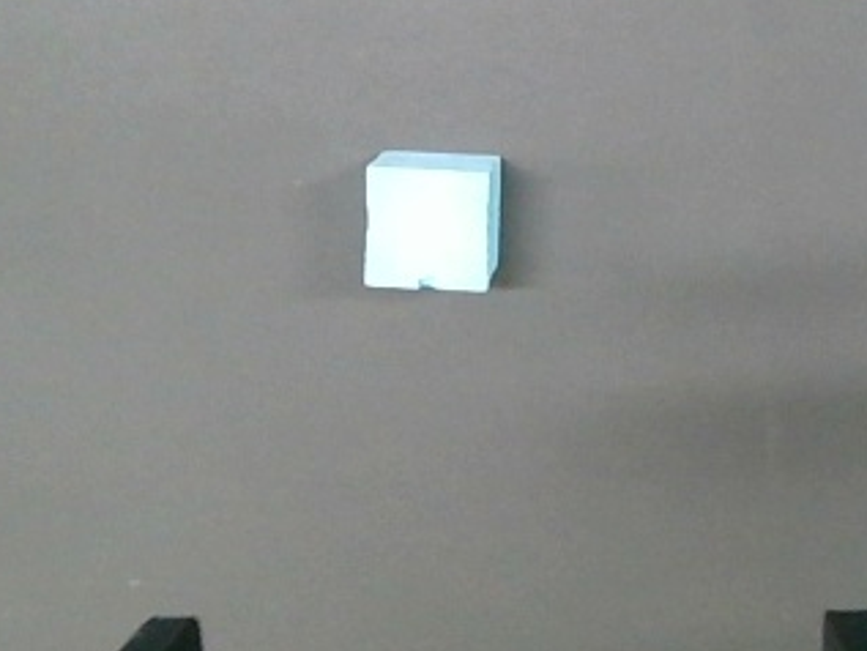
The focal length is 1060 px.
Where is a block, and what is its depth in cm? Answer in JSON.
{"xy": [428, 201], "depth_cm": 51.4}
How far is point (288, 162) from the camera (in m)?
0.56
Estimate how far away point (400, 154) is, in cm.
55.8
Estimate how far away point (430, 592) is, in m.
0.62
